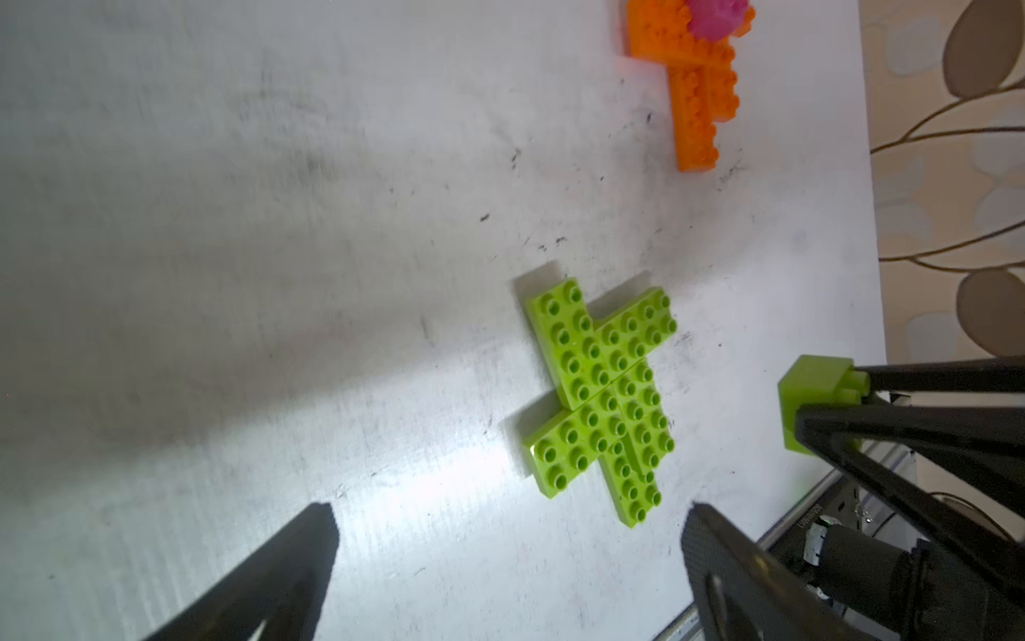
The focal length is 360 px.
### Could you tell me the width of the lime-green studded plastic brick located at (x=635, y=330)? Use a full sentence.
The lime-green studded plastic brick located at (x=635, y=330) measures 33 mm across.

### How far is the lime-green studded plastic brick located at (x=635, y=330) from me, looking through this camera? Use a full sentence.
Seen from the camera, the lime-green studded plastic brick located at (x=635, y=330) lies at a depth of 216 mm.

